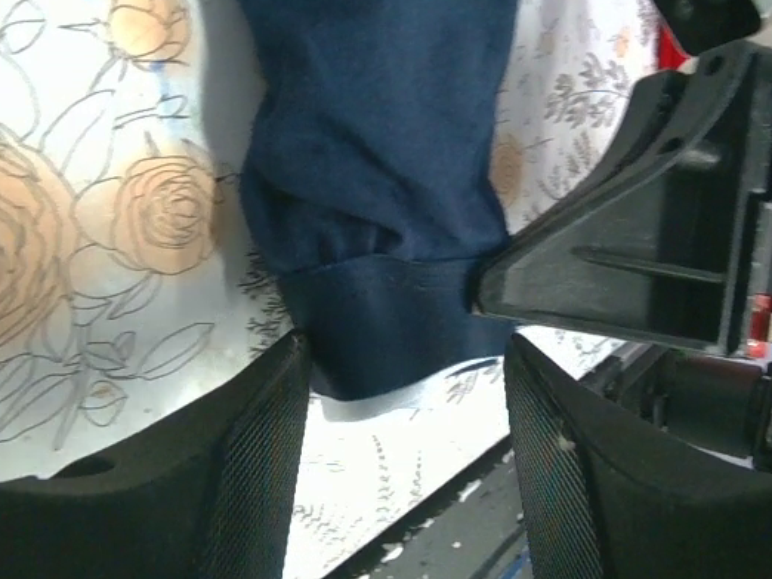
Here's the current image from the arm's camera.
- gripper lateral delta to the navy underwear at (380,126) (centimeters; positive means right): -0.7
- tool tip to the navy underwear at (380,126) along axis (centimeters): 4.1
